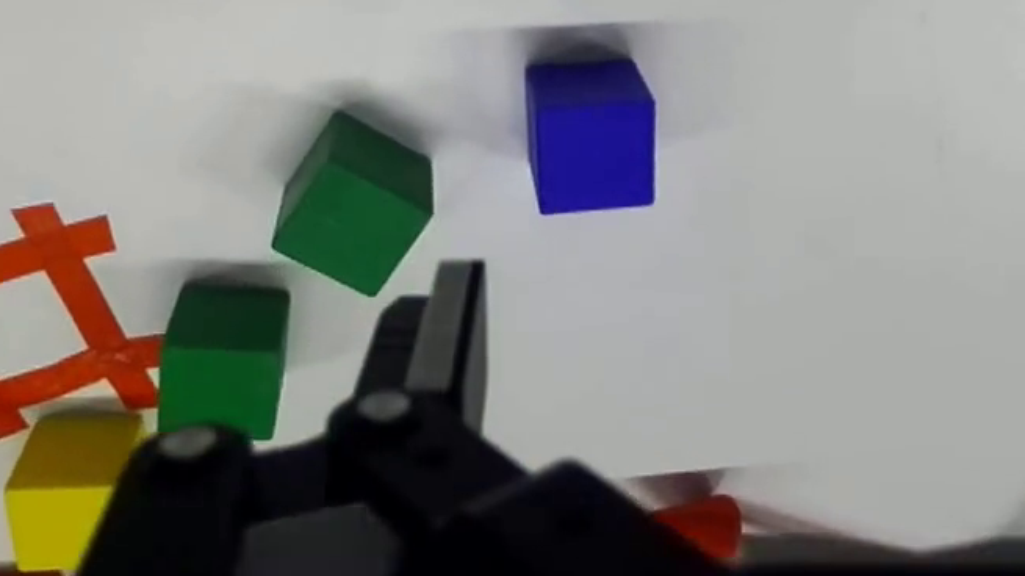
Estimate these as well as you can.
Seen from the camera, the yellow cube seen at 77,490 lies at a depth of 0.477 m.
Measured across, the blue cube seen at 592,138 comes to 0.052 m.
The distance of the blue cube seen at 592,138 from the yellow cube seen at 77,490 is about 0.279 m.
